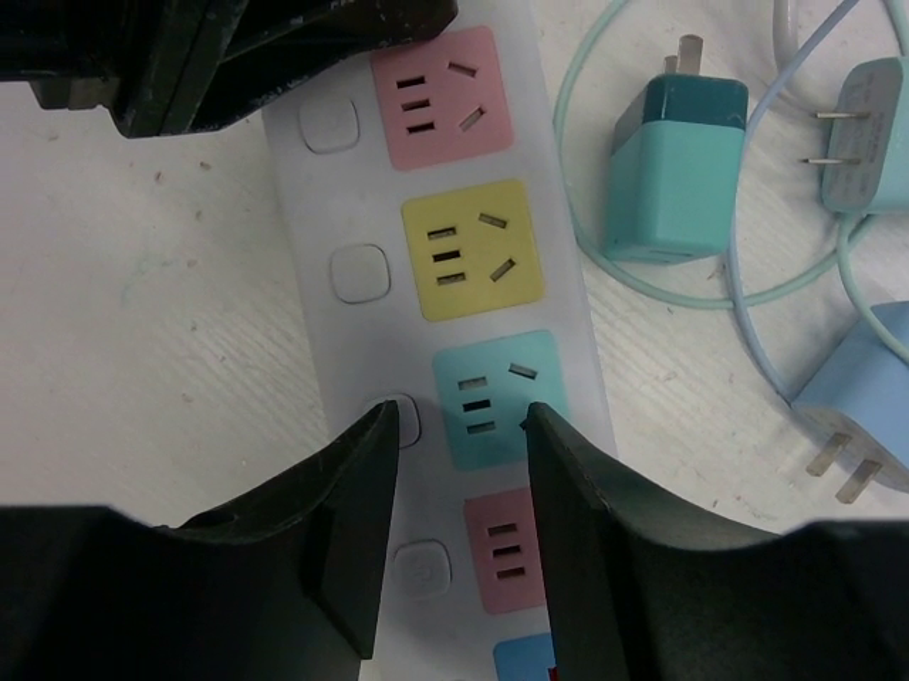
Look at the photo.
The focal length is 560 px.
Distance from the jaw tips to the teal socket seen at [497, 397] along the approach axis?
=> 0.6 cm.
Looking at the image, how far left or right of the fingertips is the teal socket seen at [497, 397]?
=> Right 1.0 cm.
